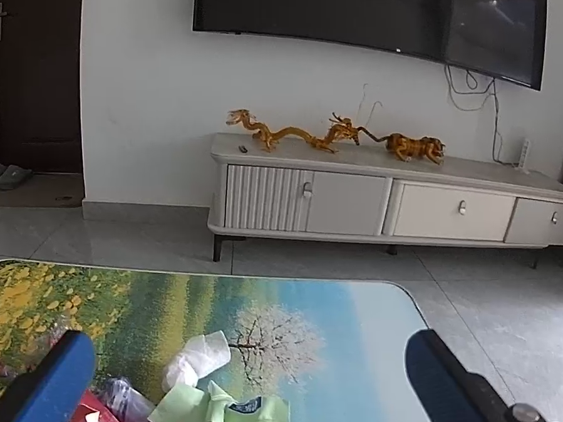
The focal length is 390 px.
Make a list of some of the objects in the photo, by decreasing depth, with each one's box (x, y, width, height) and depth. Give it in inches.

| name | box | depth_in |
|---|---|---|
| golden dragon figurine | [226, 109, 133, 44] | 54.9 |
| golden dragon figurine | [357, 126, 88, 39] | 54.9 |
| white crumpled tissue | [162, 331, 69, 61] | 12.7 |

